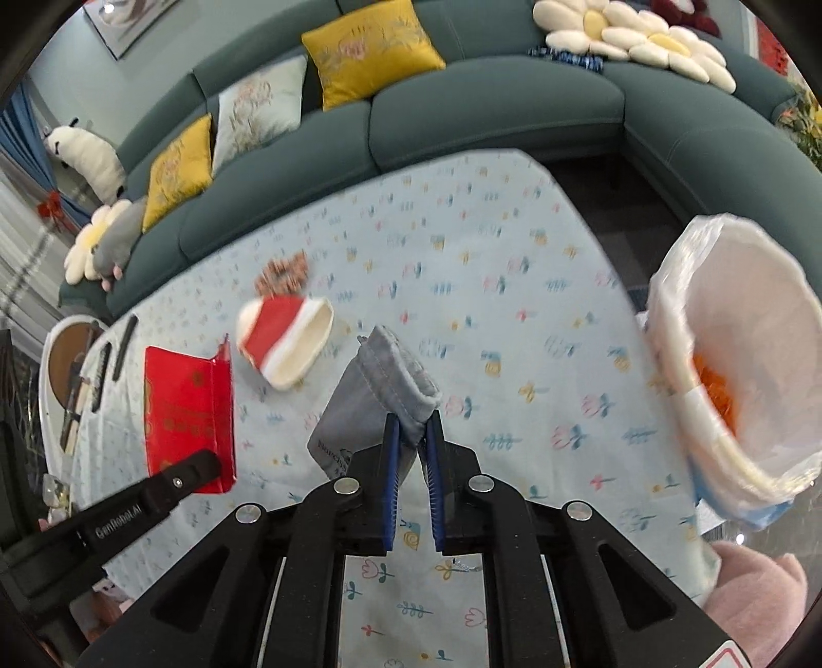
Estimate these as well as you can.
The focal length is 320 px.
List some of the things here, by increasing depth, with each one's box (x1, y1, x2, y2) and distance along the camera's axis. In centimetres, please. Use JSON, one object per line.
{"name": "white floral cushion", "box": [212, 55, 307, 176], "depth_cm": 77.8}
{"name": "yellow cushion", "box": [142, 114, 212, 233], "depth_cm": 89.9}

